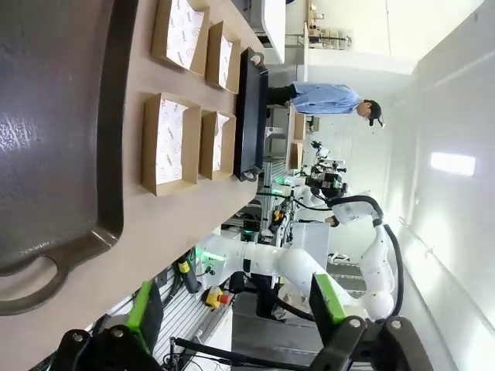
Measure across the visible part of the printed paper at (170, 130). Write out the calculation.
True span ≈ 13.0 cm
Edges: (167, 182), (173, 102)
Apparent span = √((173 − 167)² + (182 − 102)²) = 80 px
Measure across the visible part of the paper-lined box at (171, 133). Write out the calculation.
True span ≈ 15.6 cm
Edges: (169, 193), (173, 94)
Apparent span = √((173 − 169)² + (193 − 94)²) = 99 px
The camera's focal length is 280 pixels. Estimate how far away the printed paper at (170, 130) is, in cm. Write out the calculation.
Depth = focal length × true span / apparent span = 280 × 13.0 / 80 = 45.5 cm
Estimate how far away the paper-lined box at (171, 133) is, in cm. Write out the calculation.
Depth = focal length × true span / apparent span = 280 × 15.6 / 99 = 44.1 cm
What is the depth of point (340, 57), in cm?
381.6
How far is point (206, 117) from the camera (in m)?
0.55
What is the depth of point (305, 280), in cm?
90.5
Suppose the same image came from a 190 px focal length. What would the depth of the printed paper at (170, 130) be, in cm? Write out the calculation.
Depth = focal length × true span / apparent span = 190 × 13.0 / 80 = 30.9 cm
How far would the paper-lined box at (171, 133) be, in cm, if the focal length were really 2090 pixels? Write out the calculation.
Depth = focal length × true span / apparent span = 2090 × 15.6 / 99 = 329.3 cm
